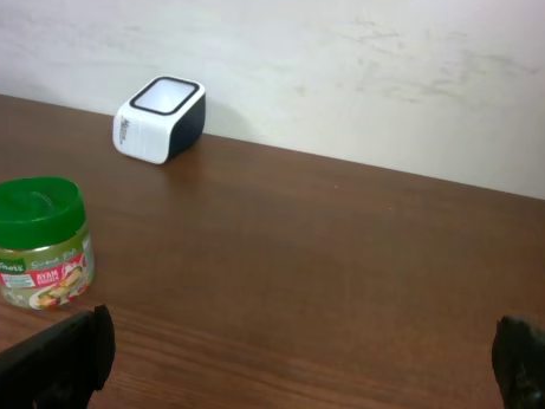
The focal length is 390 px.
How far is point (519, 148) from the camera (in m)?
0.581
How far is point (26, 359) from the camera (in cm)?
7.0
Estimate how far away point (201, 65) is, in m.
0.598
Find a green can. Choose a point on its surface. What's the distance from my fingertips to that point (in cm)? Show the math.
Where the fingertips would meet: pixel (292, 335), depth ≈ 9.5 cm
Green can: pixel (30, 208), depth ≈ 26.7 cm
Ahead = object depth − fingertip depth = 26.7 − 9.5 = 17.2 cm
Right of the fingertips ≈ -18.4 cm
Down from the fingertips ≈ -2.5 cm
Straight-line distance = √(ahead² + right² + down²) = √(17.2² + (-18.4)² + (-2.5)²) = 25.3 cm
